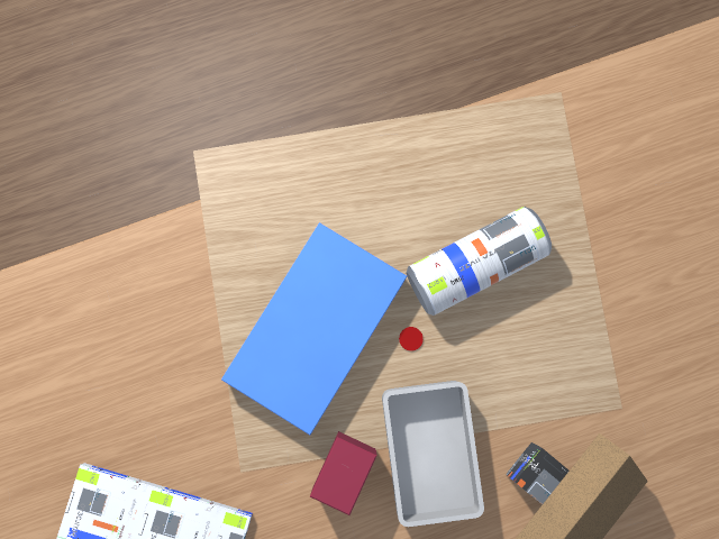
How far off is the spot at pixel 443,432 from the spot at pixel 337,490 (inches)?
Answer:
4.9
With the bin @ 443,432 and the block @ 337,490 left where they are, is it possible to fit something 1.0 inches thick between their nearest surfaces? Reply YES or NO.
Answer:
NO
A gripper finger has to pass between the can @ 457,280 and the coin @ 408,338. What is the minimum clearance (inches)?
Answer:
0.8
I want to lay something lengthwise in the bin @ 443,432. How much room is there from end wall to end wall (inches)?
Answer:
4.6
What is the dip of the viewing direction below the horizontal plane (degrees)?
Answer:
84
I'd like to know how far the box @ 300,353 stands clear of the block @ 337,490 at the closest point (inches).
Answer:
0.8
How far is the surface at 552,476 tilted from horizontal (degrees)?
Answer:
0
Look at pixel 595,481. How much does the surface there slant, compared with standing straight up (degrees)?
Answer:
54
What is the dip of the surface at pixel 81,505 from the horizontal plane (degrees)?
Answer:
0
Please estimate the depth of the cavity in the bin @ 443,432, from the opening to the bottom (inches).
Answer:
1.3
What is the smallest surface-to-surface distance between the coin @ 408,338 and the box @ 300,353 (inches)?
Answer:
0.9
